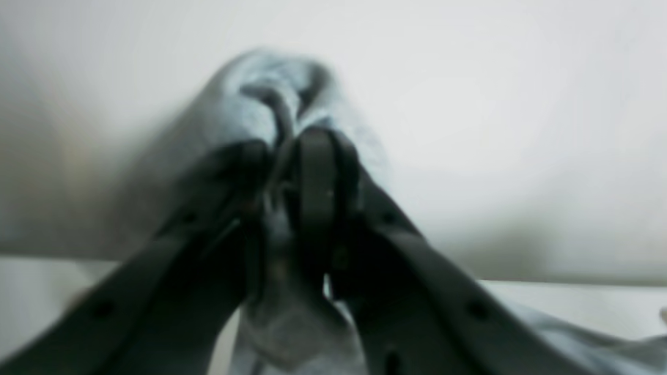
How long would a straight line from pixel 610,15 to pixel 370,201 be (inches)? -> 21.8 in
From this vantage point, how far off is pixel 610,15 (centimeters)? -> 49.8 cm
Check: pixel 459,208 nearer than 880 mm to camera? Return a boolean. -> True
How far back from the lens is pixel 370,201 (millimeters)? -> 96 mm
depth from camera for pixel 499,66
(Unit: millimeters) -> 515 mm
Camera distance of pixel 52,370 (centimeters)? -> 4.8 cm
